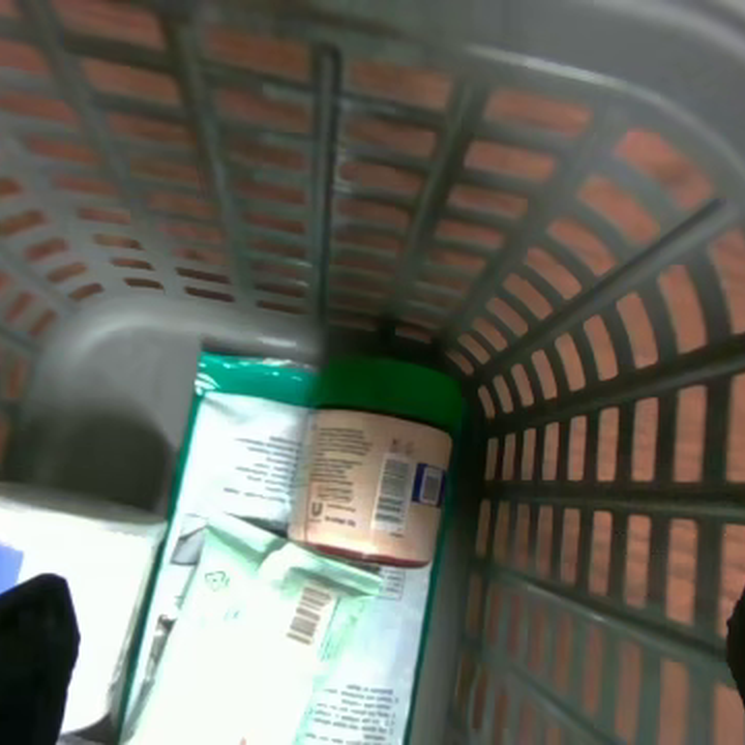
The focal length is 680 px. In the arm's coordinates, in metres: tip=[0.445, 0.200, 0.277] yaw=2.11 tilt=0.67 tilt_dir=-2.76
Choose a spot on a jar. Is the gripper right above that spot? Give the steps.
Jar: pixel (379, 489)
Going straight down, the gripper lands at: (340, 547)
Offset right in the image ≈ 0.015 m
Offset up in the image ≈ 0.024 m
Image right, in the arm's axes = (cos(yaw), sin(yaw)) = (cos(2.11), sin(2.11)) = (-0.513, 0.858)
Image up, in the arm's axes = (-sin(yaw), cos(yaw)) = (-0.858, -0.513)
Move = offset right × image right + offset up × image up = 0.015 × (-0.513, 0.858) + 0.024 × (-0.858, -0.513) = (-0.028, 0.001) m
New position = tip + move = (0.445, 0.200) + (-0.028, 0.001) = (0.417, 0.201) m
Length of the move = √((-0.028)² + 0.001²) = 0.028 m
Lined up (within 0.02 m)? 0.028 ≥ 0.02, so no
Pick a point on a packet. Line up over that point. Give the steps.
Packet: pixel (230, 601)
Going straight down, the gripper lands at: (340, 547)
Offset right in the image ≈ -0.046 m
Offset up in the image ≈ -0.026 m
Image right, in the arm's axes = (cos(yaw), sin(yaw)) = (cos(2.11), sin(2.11)) = (-0.513, 0.858)
Image up, in the arm's axes = (-sin(yaw), cos(yaw)) = (-0.858, -0.513)
Move = offset right × image right + offset up × image up = -0.046 × (-0.513, 0.858) + (-0.026) × (-0.858, -0.513) = (0.046, -0.026) m
New position = tip + move = (0.445, 0.200) + (0.046, -0.026) = (0.491, 0.174) m
Length of the move = √(0.046² + (-0.026)²) = 0.053 m
Already lined up (within 0.02 m)? 0.053 ≥ 0.02, so no
